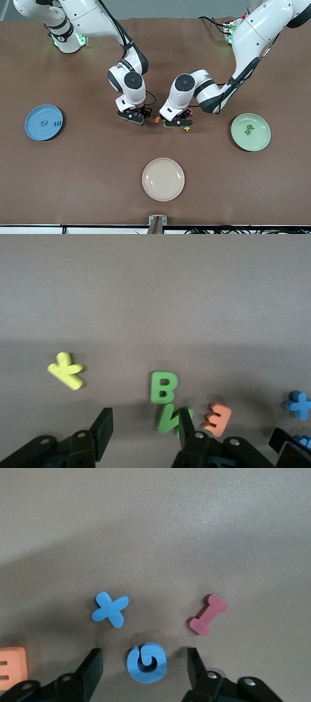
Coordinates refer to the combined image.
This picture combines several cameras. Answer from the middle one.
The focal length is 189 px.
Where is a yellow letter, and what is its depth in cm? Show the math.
Position in the image: (66, 370)
Endpoints: (60, 381), (74, 364)
Apparent span = sqrt((74 - 60)**2 + (381 - 364)**2) = 22 px
Physical span ~ 2.1 cm
Depth = focal length * physical span / apparent span = 189 * 2.1 / 22 = 18.0 cm
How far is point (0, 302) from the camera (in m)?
0.170
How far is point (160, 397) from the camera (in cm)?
18.2
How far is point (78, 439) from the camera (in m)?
0.110
